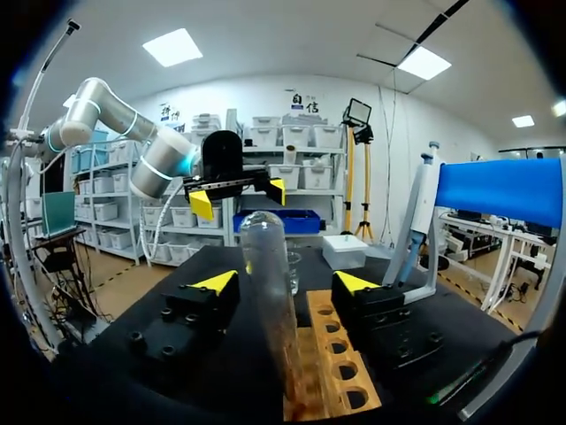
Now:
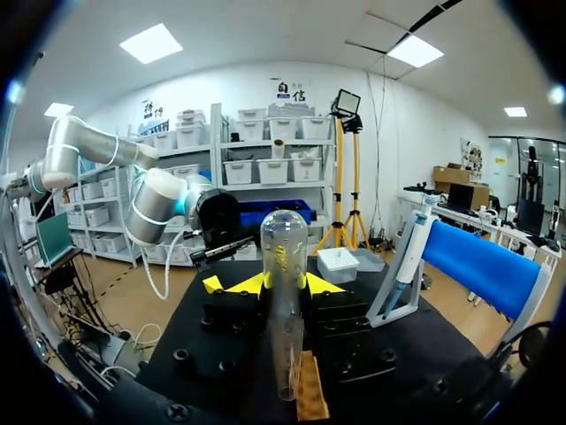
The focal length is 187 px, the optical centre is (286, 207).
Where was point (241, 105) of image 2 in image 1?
[256, 113]
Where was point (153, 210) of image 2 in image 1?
[160, 162]
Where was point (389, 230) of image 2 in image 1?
hidden
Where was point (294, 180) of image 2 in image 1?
[305, 187]
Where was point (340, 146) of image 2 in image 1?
[351, 155]
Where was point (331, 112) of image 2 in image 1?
[343, 121]
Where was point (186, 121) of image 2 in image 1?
[201, 124]
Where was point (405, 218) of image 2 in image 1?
hidden
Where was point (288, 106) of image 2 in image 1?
[302, 117]
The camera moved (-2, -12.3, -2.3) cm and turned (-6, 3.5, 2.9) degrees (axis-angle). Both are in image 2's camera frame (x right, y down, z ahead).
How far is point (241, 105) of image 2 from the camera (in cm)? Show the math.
Same point in image 1: (256, 113)
Lens distortion: too large to triangulate
Depth ≈ 205.9 cm
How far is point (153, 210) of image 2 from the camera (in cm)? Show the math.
Same point in image 1: (160, 162)
Lens distortion: too large to triangulate
Depth ≈ 31.5 cm
